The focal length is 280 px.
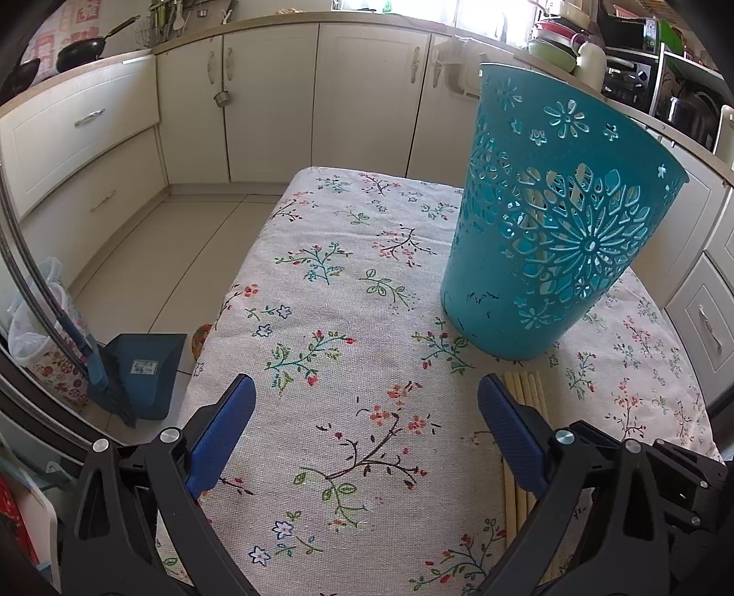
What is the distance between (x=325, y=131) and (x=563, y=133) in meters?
1.019

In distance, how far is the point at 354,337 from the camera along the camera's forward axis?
168mm

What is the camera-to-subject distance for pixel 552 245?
0.105m

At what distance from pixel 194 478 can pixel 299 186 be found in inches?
11.43

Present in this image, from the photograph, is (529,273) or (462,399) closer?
(529,273)

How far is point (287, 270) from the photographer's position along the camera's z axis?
0.198 m

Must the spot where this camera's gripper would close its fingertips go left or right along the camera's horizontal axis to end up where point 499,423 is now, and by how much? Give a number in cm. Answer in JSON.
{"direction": "right", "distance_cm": 4.9}

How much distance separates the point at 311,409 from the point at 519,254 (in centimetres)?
12.8

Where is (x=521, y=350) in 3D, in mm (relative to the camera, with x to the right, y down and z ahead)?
(101, 34, 160)

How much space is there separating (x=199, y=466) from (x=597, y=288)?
7.18 inches

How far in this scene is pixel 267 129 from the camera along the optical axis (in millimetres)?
892

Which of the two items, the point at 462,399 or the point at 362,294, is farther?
the point at 362,294

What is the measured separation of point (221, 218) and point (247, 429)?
1089 mm

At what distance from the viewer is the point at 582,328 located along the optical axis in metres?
0.197

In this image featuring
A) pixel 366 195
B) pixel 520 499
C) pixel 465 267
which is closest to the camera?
pixel 520 499

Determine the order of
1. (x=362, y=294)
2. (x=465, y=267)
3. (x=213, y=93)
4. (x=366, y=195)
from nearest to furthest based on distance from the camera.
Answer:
(x=465, y=267) < (x=362, y=294) < (x=366, y=195) < (x=213, y=93)

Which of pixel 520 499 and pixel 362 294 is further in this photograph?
pixel 362 294

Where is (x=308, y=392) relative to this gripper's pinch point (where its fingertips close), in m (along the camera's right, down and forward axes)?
(-0.029, 0.015, 0.009)

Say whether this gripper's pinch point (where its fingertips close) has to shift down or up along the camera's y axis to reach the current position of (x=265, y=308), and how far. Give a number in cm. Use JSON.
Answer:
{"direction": "up", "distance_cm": 2.8}

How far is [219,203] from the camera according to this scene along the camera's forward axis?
1.069m

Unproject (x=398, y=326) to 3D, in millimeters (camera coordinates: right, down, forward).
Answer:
(21, 18, 178)

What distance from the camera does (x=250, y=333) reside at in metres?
0.158

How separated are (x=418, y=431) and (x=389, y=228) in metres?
0.180

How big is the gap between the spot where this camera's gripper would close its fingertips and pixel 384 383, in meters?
0.024

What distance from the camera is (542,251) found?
0.110 m

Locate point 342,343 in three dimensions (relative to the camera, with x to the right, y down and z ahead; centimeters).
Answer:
(-1.4, 2.7, 16.4)

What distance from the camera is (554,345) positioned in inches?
7.16
